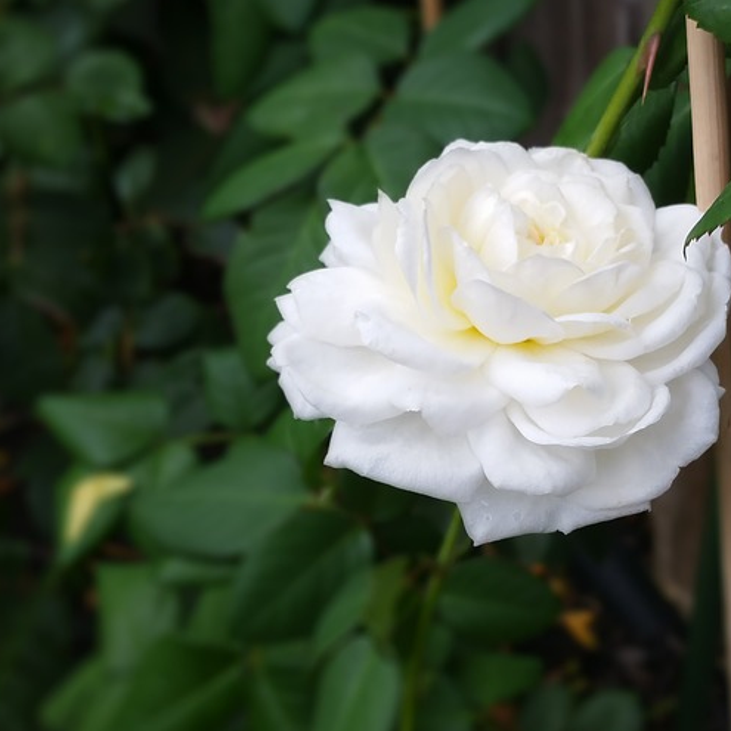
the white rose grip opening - 8 cm
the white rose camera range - 31 cm
